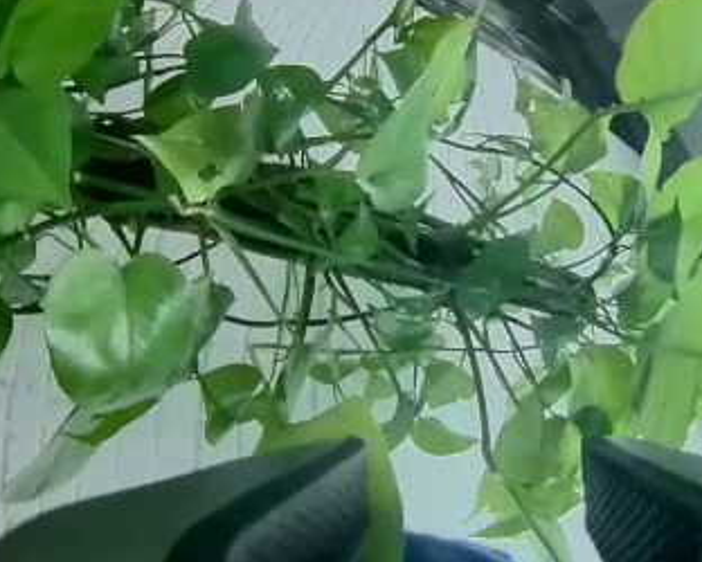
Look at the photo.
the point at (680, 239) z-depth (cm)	24
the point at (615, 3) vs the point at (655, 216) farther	point at (615, 3)
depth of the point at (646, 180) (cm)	30
